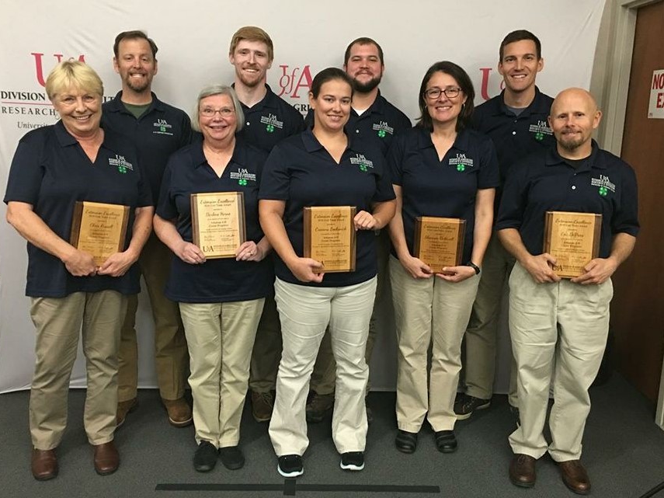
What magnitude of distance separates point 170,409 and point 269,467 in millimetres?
737

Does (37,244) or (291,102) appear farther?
(291,102)

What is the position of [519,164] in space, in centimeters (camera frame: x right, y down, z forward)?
(83, -37, 246)

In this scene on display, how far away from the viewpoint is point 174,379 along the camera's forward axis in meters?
3.03

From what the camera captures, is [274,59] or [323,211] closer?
[323,211]

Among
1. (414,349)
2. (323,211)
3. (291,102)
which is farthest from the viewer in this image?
(291,102)

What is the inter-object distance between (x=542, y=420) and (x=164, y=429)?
1.91 m

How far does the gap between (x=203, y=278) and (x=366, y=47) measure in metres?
1.42

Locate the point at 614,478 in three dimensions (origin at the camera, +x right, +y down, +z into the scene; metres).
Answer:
(1.31, 1.07, 2.59)

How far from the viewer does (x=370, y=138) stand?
2504 millimetres

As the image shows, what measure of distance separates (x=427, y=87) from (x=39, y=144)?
5.43 feet

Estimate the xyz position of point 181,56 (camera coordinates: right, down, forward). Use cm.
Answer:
(-84, -107, 309)

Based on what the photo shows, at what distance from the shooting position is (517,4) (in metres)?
3.12

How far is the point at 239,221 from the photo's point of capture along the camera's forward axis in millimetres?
2345

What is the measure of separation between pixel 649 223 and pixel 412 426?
1968 mm

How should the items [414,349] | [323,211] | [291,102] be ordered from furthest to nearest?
1. [291,102]
2. [414,349]
3. [323,211]

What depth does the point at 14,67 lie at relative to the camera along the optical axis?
9.96 feet

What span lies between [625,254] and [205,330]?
1.84m

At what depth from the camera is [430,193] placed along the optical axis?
250 centimetres

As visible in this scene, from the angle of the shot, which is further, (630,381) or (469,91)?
(630,381)

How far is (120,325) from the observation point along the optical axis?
2.55 m

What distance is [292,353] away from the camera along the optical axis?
7.97 feet

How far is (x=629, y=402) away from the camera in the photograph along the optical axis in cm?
336
